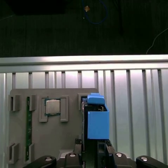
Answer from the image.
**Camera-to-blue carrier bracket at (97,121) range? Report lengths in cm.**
about 12.7 centimetres

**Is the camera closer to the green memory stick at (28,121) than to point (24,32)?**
yes

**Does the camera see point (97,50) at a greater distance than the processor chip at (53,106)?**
yes

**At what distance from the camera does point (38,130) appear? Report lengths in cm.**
about 31.3 centimetres

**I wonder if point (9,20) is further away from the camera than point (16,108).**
yes

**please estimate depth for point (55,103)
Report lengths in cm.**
about 31.1 centimetres

